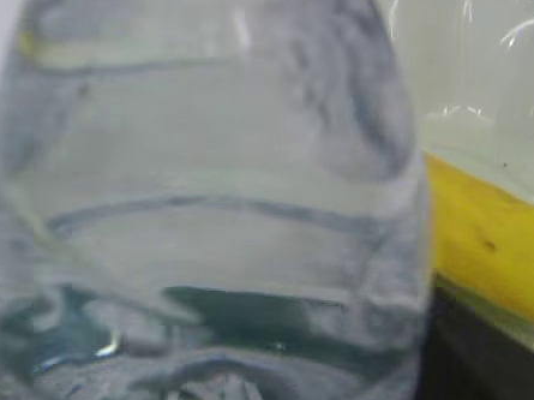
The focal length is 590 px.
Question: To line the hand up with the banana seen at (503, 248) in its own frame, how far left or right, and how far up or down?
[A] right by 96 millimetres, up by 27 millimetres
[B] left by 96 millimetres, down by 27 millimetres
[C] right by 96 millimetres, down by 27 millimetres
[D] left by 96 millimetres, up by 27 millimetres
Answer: C

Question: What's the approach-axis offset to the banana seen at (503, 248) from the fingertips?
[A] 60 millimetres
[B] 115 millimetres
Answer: A

